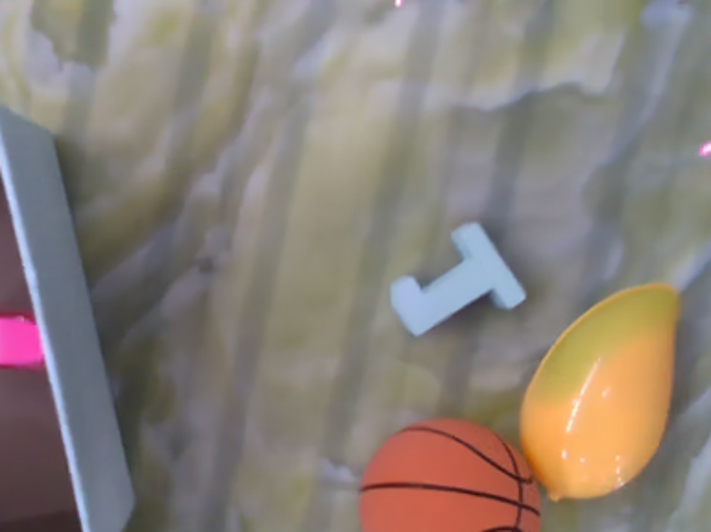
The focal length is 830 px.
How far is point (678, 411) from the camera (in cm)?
31.4
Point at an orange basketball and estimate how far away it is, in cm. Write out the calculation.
Pixel: (449, 486)
Edge pixels: (361, 508), (538, 508)
Span in the image = 538 − 361 = 177 px
True span ≈ 5.6 cm
Depth = focal length × true span ÷ span in the image = 830 × 5.6 ÷ 177 = 26.3 cm
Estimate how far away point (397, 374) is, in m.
0.314
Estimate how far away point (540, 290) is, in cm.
31.1
